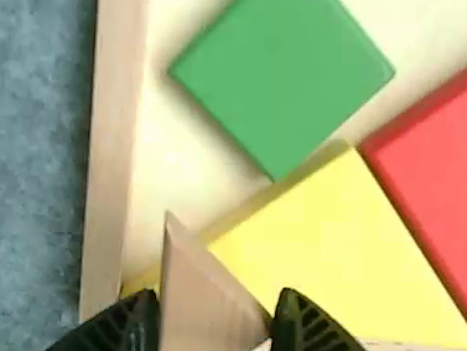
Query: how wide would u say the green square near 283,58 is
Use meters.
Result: 0.035 m
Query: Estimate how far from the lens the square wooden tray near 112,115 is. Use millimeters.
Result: 124 mm
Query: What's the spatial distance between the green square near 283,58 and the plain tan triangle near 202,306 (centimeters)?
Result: 5.4 cm
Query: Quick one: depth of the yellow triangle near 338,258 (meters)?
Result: 0.136 m
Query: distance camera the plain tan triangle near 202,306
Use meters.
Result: 0.113 m
